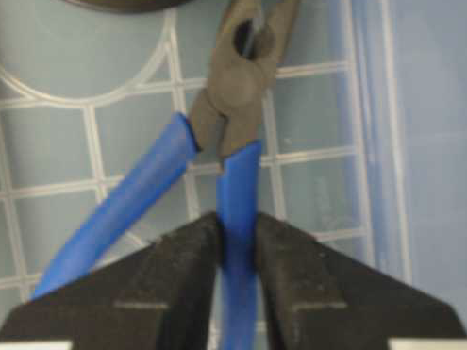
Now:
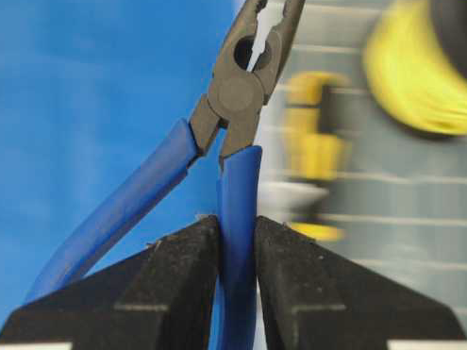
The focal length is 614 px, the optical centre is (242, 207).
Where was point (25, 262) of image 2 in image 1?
out of view
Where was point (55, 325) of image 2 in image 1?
on the gripper
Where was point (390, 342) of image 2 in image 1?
on the gripper
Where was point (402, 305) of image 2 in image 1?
on the gripper
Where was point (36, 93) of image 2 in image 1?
out of view
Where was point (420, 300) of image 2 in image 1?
on the gripper
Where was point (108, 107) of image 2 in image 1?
out of view
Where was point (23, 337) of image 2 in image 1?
on the gripper
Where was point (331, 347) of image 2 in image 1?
on the gripper
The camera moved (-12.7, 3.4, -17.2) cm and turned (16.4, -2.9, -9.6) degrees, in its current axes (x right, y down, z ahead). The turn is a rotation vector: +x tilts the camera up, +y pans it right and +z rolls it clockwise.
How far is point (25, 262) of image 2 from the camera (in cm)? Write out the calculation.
In image 1: out of view, so can't triangulate
Estimated depth: about 33.7 cm
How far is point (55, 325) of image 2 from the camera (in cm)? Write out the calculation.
In image 1: it moves with the camera, so can't triangulate
Estimated depth: about 8.2 cm
